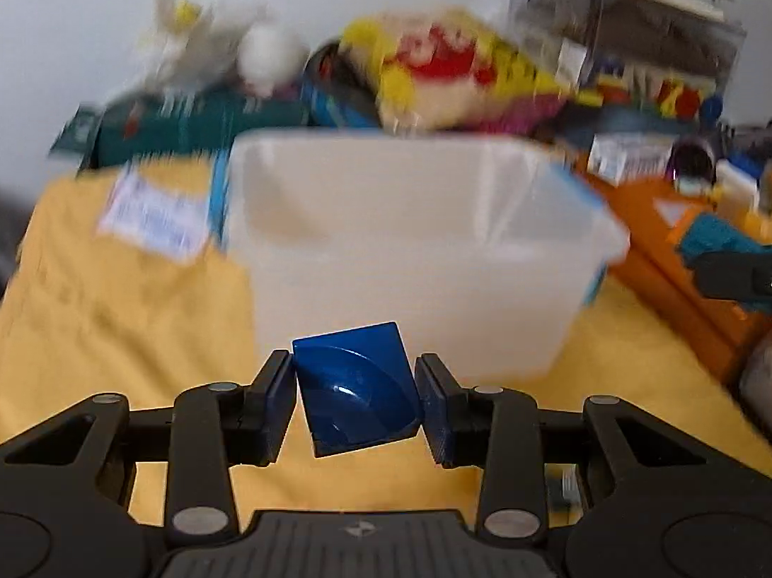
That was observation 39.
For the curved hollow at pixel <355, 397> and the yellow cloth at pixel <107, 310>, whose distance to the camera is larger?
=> the yellow cloth
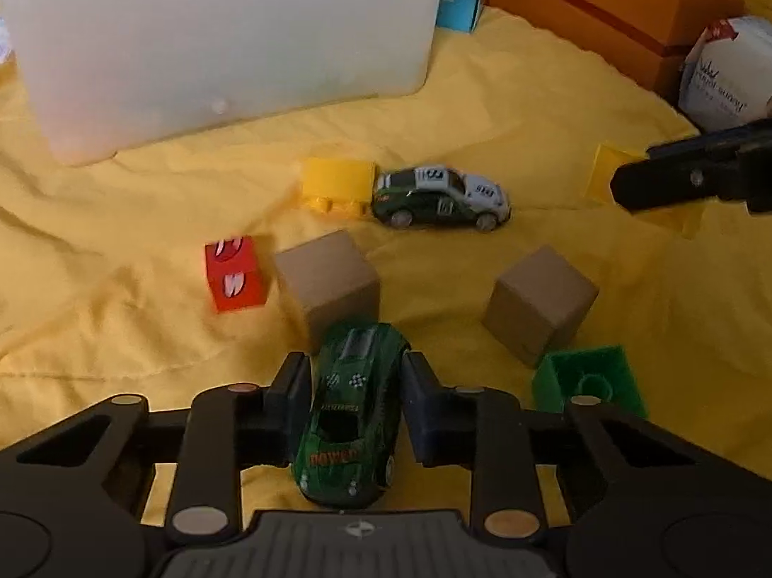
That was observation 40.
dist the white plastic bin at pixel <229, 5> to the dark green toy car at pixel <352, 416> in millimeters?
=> roughly 207 mm
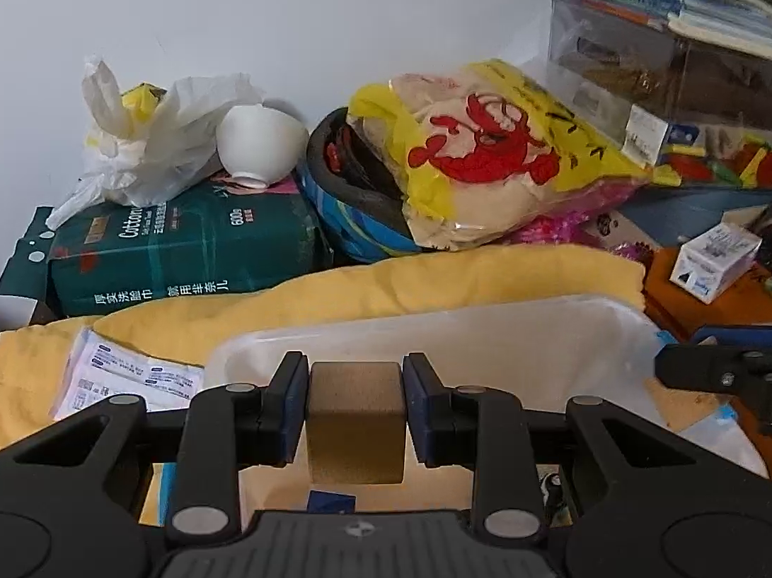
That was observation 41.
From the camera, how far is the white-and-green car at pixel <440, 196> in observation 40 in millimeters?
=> roughly 231 mm
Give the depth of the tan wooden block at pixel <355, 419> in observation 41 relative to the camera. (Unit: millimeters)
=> roughly 124 mm
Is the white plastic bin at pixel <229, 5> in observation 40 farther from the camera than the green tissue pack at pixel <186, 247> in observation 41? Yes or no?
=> no
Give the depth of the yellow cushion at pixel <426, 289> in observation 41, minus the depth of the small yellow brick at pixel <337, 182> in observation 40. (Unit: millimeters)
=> 235 mm
